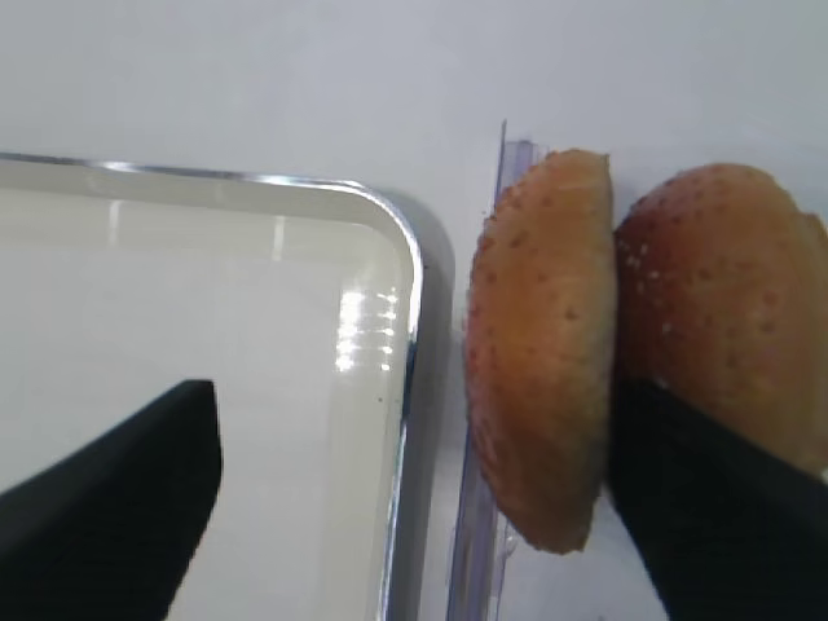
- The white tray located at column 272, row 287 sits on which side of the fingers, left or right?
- It's left for the white tray located at column 272, row 287.
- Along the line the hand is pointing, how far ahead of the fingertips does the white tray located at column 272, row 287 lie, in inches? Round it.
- 4 in more.
